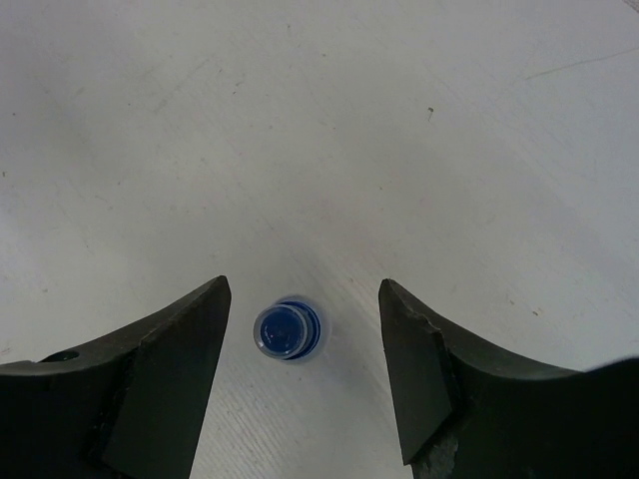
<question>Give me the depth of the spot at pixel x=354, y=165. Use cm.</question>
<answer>approx. 27.0 centimetres</answer>
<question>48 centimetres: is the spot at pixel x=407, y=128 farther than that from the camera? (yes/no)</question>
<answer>no</answer>
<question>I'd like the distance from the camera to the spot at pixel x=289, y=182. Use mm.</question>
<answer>approx. 270 millimetres</answer>
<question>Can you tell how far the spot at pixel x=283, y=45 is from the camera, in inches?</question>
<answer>approx. 11.5 inches</answer>
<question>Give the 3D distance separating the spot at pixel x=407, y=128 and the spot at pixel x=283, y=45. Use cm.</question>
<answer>approx. 11.3 centimetres</answer>
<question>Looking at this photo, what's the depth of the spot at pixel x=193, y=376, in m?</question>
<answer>approx. 0.109 metres</answer>
